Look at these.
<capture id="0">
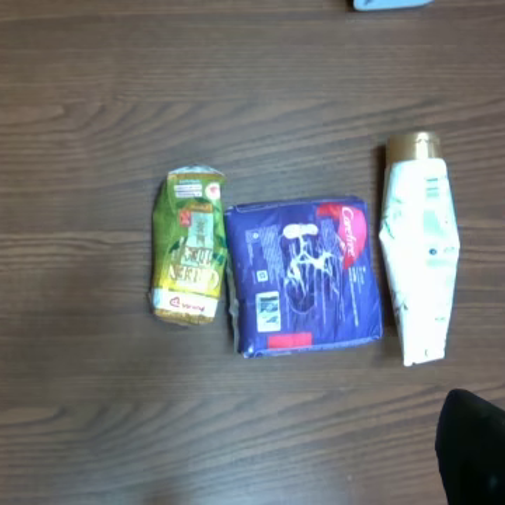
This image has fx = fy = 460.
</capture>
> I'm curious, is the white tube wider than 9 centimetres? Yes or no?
No.
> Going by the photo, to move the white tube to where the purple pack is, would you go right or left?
Left.
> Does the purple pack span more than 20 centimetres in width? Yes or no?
No.
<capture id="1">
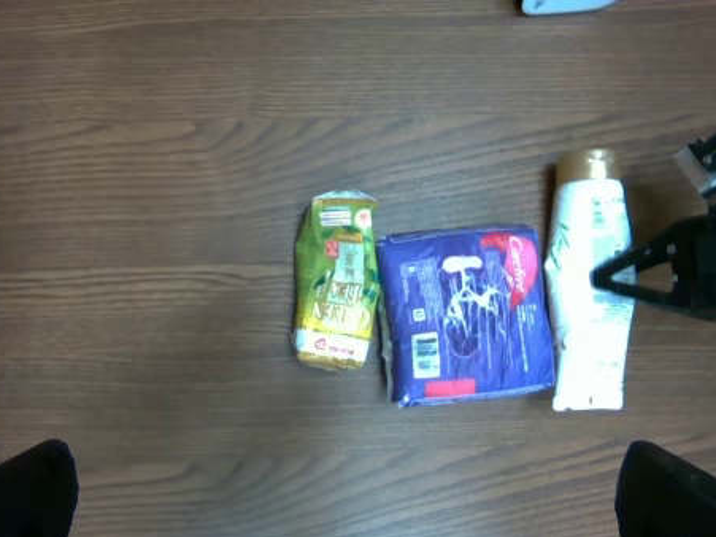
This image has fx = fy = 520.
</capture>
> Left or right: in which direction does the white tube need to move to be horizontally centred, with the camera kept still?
Left.
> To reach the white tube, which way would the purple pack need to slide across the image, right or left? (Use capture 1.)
Right.
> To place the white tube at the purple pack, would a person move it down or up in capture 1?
Down.
